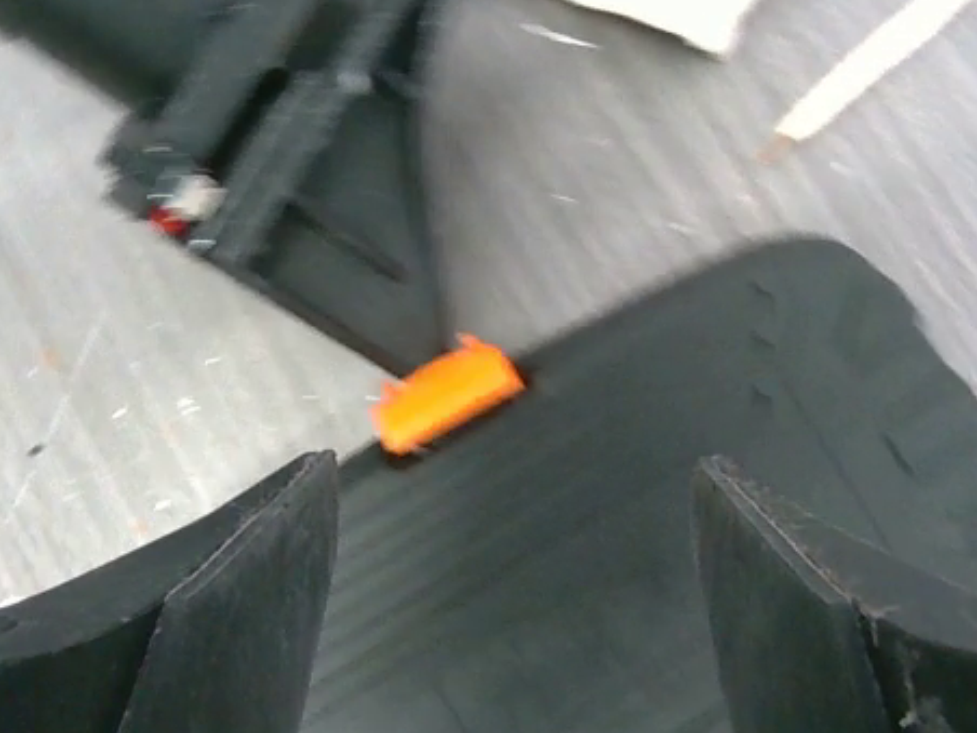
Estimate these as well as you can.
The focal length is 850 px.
How long is the orange latch at pixel (465,381) physically in inches? Digits only.
Answer: 1.5
Give the depth of the orange latch at pixel (465,381) relative to the camera. I need it in inches. Digits only.
Answer: 8.8
